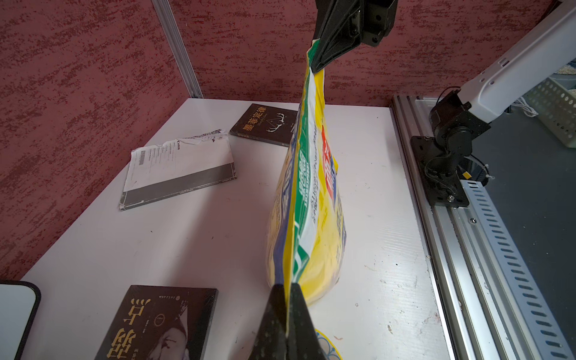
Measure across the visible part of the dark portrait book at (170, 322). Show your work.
True span ≈ 15.0 cm
Edge pixels: (112, 322), (211, 322)
Apparent span = 211 − 112 = 99 px
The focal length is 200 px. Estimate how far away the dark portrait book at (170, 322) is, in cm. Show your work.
Distance from the camera = focal length × true span / apparent span = 200 × 15.0 / 99 = 30.3 cm
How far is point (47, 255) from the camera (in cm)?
38.9
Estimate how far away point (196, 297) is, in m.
0.316
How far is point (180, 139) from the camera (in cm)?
56.1
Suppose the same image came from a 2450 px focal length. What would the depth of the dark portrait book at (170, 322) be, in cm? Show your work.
Distance from the camera = focal length × true span / apparent span = 2450 × 15.0 / 99 = 371.2 cm
